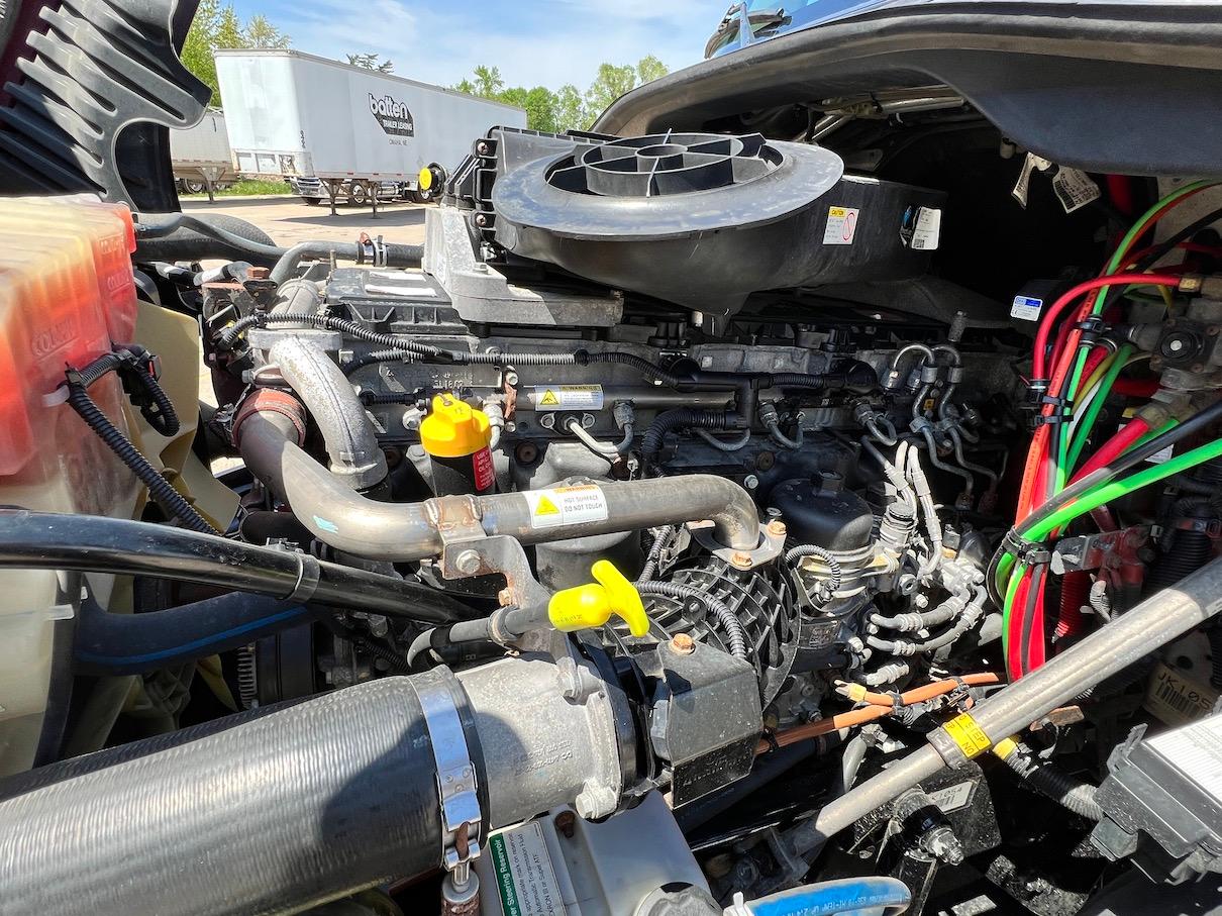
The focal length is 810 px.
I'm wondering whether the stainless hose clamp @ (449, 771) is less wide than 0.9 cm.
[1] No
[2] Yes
[1] No

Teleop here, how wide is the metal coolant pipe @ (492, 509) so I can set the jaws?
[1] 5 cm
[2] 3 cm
[1] 5 cm

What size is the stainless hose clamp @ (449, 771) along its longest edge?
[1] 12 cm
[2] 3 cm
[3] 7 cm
[1] 12 cm

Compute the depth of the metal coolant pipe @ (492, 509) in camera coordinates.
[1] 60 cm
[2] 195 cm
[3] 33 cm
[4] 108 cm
[1] 60 cm

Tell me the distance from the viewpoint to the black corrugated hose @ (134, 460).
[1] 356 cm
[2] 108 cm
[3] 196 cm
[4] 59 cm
[4] 59 cm

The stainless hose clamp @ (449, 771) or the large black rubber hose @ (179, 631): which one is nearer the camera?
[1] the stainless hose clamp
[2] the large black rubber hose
[1] the stainless hose clamp

